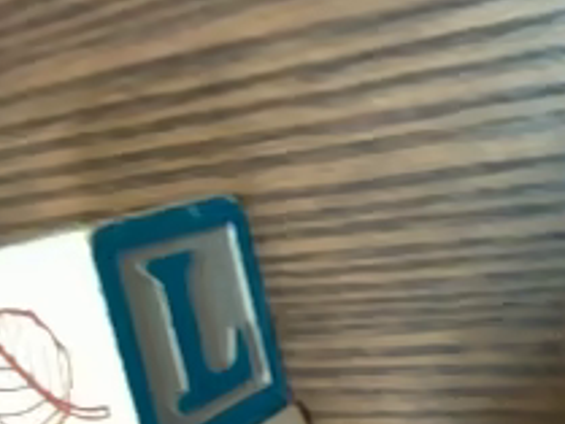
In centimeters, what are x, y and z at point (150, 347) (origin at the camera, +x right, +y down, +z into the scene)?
(-1.5, 1.6, 10.2)

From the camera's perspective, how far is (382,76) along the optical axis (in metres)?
0.110

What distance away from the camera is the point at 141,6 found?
0.416 feet

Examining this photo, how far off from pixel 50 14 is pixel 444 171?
66 millimetres

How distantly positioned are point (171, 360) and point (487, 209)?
1.65 inches

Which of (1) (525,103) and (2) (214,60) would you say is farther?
(2) (214,60)

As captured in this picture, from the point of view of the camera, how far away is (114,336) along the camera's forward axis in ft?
0.321

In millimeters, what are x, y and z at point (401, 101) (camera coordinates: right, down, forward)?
(15, -14, 109)

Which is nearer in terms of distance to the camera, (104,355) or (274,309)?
(104,355)

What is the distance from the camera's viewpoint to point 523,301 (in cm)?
10.4

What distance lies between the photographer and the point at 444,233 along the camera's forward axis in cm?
10.8

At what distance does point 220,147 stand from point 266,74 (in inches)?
0.49

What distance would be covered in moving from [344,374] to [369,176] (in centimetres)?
2.7

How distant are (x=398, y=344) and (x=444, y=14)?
4.2cm

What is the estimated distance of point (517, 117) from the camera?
10.1 centimetres

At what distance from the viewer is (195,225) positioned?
0.113 meters

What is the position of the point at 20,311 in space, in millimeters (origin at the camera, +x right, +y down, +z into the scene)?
(-30, 12, 104)

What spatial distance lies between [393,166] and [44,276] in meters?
0.044

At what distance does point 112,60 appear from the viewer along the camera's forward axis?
5.15 inches

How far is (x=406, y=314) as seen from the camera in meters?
0.112
